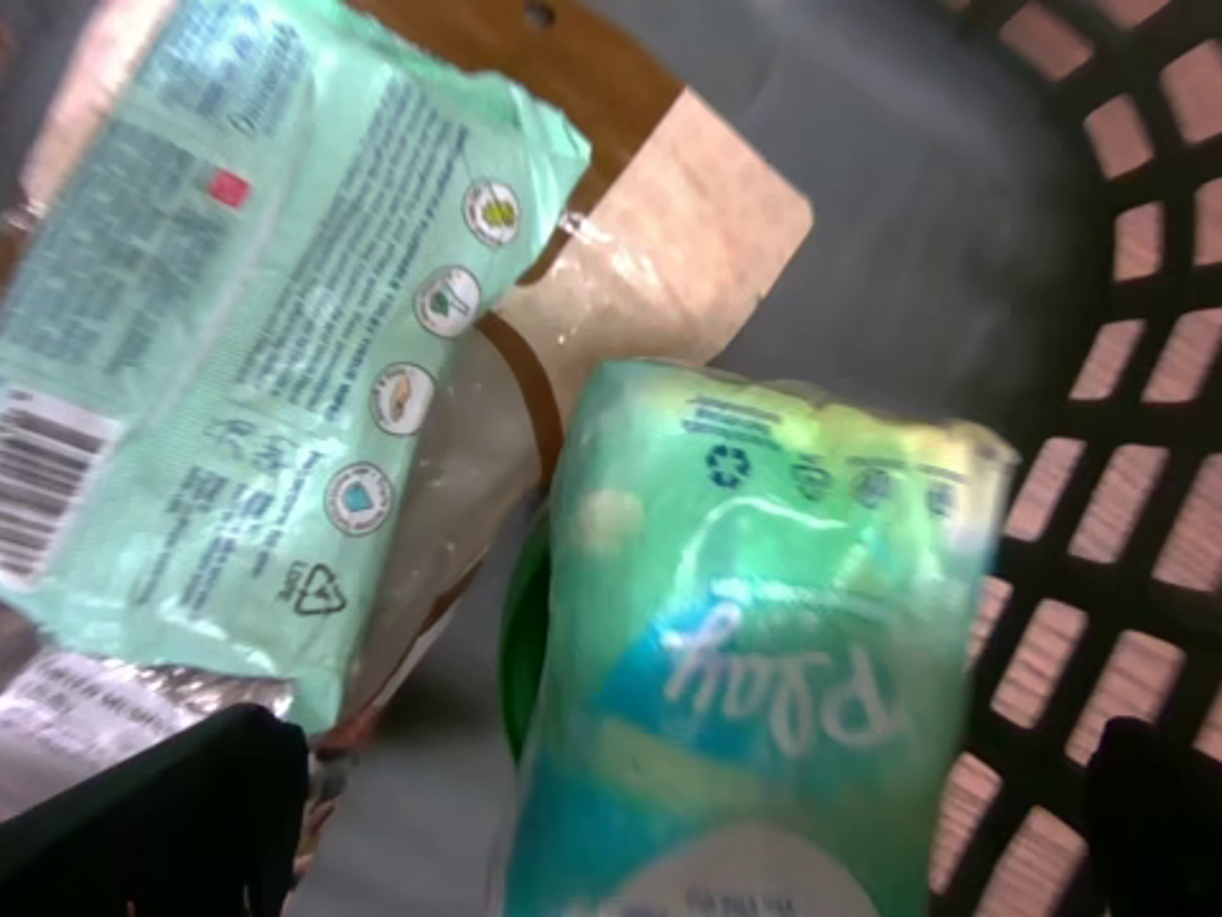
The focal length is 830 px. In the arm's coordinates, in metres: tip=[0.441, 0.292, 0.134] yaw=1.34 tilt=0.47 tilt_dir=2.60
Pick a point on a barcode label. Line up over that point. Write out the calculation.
Barcode label: pixel (14, 495)
Spot straight below the gripper: (678, 752)
Offset right in the image ≈ -0.098 m
Offset up in the image ≈ 0.026 m
Image right, in the arm's axes = (cos(yaw), sin(yaw)) = (cos(1.34), sin(1.34)) = (0.229, 0.973)
Image up, in the arm's axes = (-sin(yaw), cos(yaw)) = (-0.973, 0.229)
Move = offset right × image right + offset up × image up = -0.098 × (0.229, 0.973) + 0.026 × (-0.973, 0.229) = (-0.048, -0.089) m
New position = tip + move = (0.441, 0.292) + (-0.048, -0.089) = (0.393, 0.203) m
Length of the move = √((-0.048)² + (-0.089)²) = 0.101 m
Lined up before moving (within 0.02 m)? 0.101 ≥ 0.02, so no
